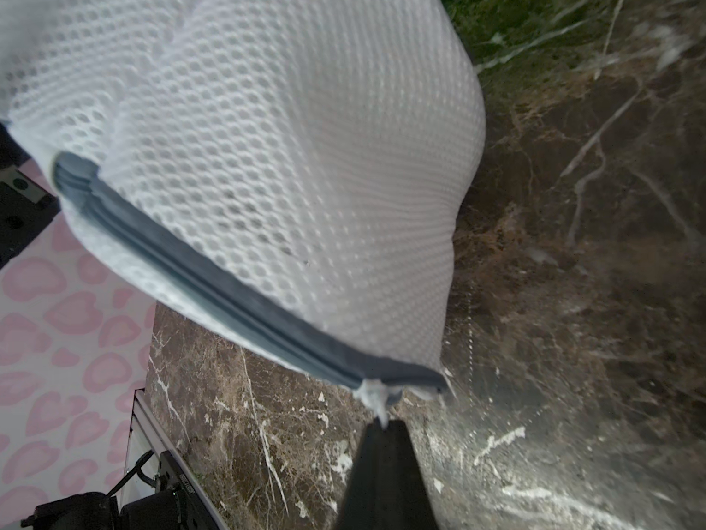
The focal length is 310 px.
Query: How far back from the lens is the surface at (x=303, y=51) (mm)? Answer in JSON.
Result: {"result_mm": 90}
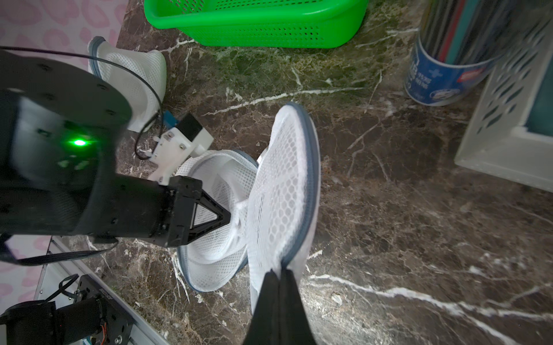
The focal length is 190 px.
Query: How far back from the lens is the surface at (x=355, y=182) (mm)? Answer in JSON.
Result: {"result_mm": 240}
